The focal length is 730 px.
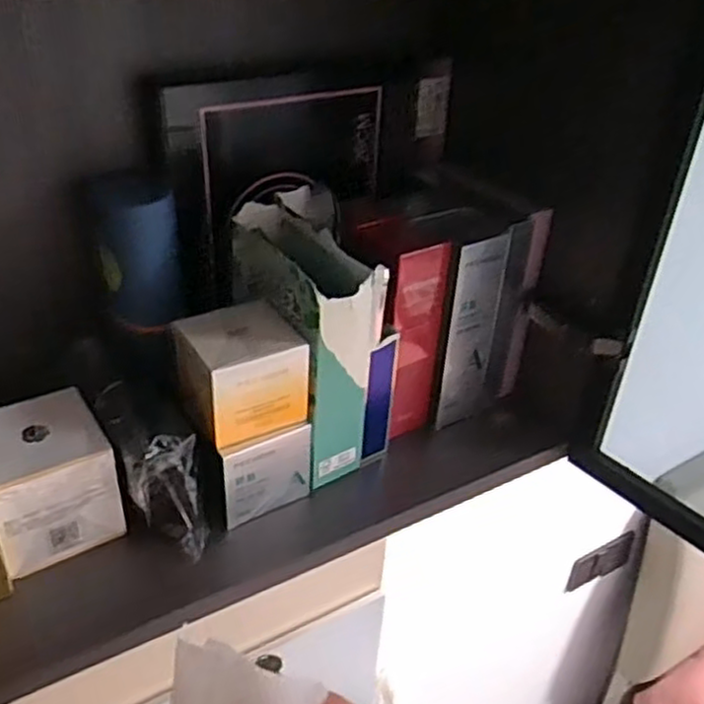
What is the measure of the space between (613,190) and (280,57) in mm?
276

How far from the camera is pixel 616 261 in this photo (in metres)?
0.53

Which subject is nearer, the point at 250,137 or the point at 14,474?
the point at 14,474

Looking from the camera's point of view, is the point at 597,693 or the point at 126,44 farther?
the point at 597,693

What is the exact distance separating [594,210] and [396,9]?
226mm

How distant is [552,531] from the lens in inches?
67.97

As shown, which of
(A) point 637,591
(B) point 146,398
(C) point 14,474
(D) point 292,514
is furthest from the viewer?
(A) point 637,591

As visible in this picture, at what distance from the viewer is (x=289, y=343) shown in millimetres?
472

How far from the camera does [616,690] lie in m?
1.77

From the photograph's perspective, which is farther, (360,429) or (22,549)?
(360,429)

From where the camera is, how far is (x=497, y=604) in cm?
186.5

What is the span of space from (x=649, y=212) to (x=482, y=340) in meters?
0.16

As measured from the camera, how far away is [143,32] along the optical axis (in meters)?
0.51

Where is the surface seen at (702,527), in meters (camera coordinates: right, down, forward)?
(0.259, 0.129, 0.537)

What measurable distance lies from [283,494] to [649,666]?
5.123ft

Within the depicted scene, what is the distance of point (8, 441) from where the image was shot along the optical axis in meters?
0.46

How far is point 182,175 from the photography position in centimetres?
55.0

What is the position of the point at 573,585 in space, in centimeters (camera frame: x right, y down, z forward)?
(47.6, 50.2, 156.5)

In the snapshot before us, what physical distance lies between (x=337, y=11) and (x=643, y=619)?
1.59m

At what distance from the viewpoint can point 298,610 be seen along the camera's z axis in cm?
107.6

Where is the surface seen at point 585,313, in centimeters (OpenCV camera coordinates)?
(18.2, -3.0, 56.9)

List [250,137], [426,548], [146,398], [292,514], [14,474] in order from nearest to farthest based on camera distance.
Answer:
[14,474] → [146,398] → [292,514] → [250,137] → [426,548]

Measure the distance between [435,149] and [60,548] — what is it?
1.462 ft
